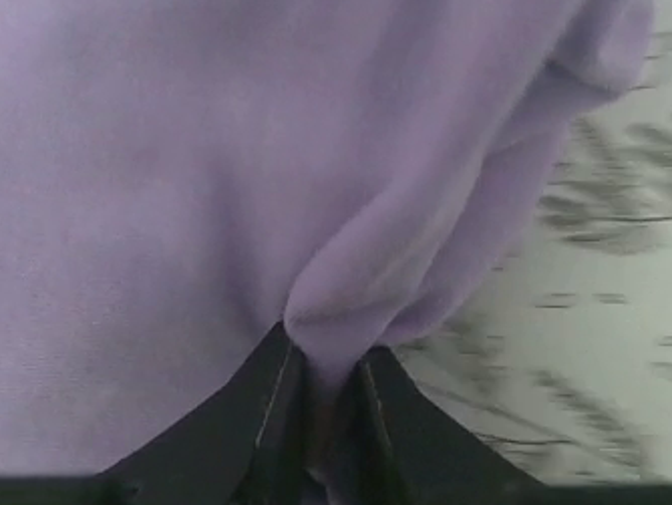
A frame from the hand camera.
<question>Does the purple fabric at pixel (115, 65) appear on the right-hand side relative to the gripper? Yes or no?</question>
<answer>no</answer>
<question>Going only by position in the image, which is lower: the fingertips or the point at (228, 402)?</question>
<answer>the point at (228, 402)</answer>
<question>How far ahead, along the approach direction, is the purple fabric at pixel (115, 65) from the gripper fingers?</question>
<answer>0.044 meters</answer>
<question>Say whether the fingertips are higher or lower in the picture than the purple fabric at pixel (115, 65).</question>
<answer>lower</answer>
